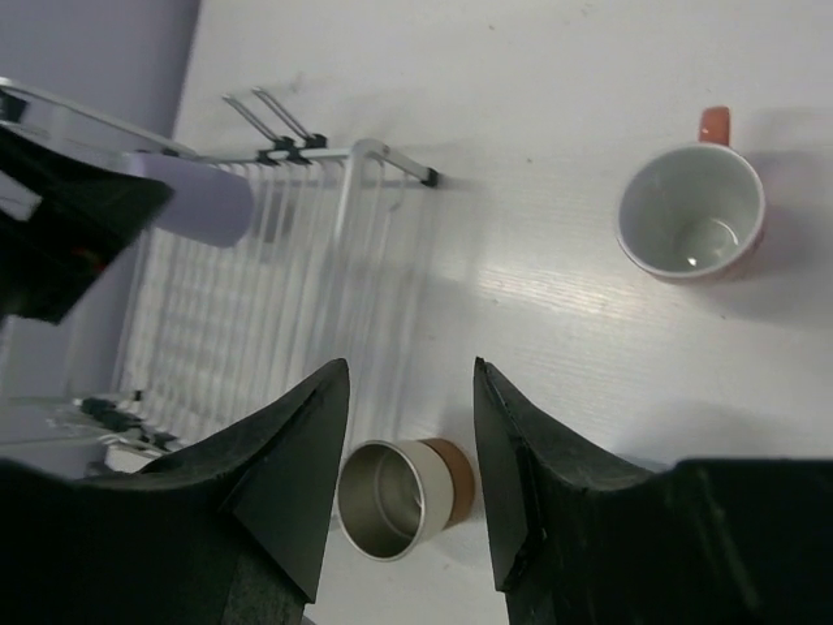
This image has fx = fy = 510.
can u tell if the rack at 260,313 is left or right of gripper For the rack at 260,313, it's left.
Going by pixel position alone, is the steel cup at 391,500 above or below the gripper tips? In the frame, the steel cup at 391,500 is below the gripper tips.
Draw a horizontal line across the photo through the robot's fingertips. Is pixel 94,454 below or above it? Pixel 94,454 appears below the robot's fingertips in the photo.
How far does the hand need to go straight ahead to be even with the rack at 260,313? Approx. 27.0 cm.
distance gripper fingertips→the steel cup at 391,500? The gap is 27.3 cm.
